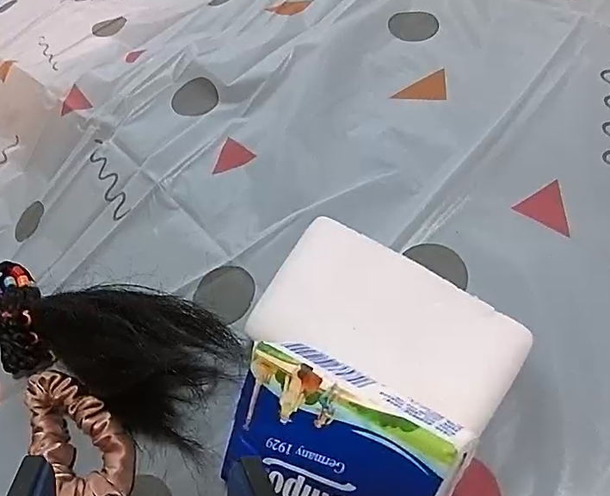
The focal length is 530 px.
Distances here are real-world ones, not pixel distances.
Question: Let me check the distance from point (75,285) to point (456,20). Round it.
Answer: Estimated: 27 centimeters.

Question: Point (494,342) — depth? Round it.
Answer: I'd estimate 16 centimeters.

Question: More than 10 centimeters between the camera and point (437,137)?
Answer: Yes

Question: Based on this photo, what's the distance between point (437,137) and point (150,394)? Round it.
Answer: I'd say 18 centimeters.

Question: Determine whether point (461,52) is positioned farther from the camera than point (296,18).
Answer: No

Question: Please compute the straight-line distance between point (296,18) and point (494,342). Round it.
Answer: Around 25 centimeters, point to point.

Question: Find the distance between point (150,394) and the camera. Round it.
Answer: Roughly 21 centimeters from the viewpoint.

Question: Estimate how far from the lens point (75,285) is. Round it.
Answer: It's 27 centimeters away.

